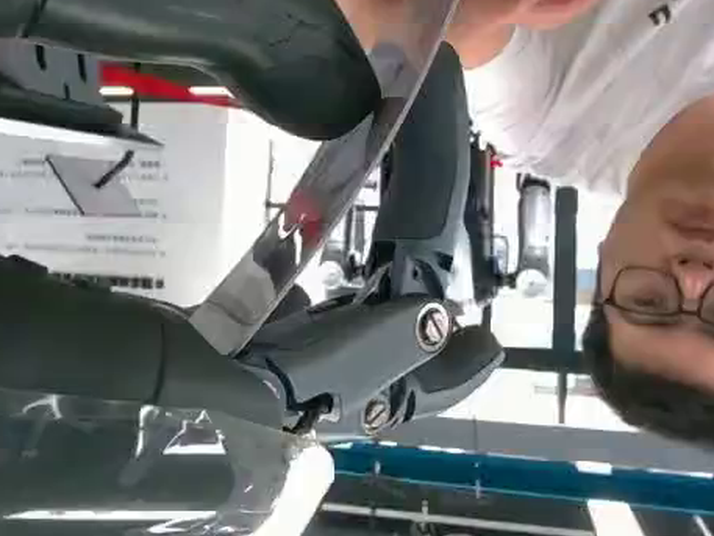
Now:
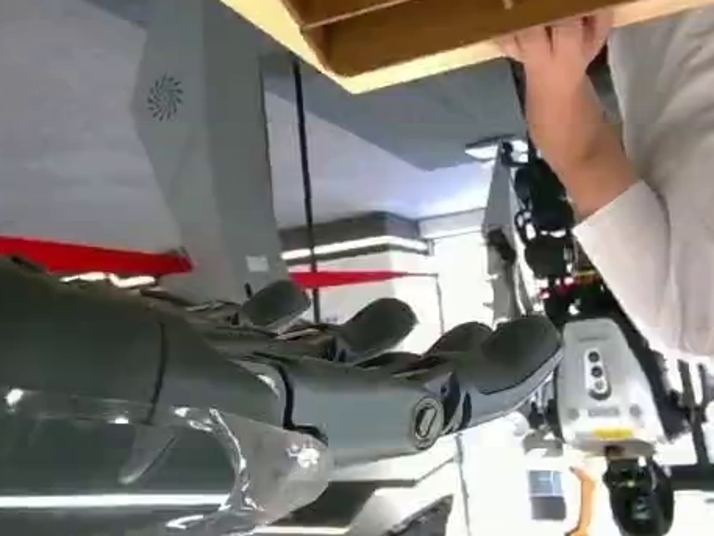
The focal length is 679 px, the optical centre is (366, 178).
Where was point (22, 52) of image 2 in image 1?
out of view
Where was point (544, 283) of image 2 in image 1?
hidden
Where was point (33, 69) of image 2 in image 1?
out of view
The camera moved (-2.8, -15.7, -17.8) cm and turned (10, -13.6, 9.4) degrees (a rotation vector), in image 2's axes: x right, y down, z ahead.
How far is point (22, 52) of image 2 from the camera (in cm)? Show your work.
Match in image 1: out of view, so can't triangulate
Depth ~ 215.0 cm
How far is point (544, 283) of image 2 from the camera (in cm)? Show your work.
Match in image 1: hidden, so can't triangulate
Depth ~ 216.8 cm
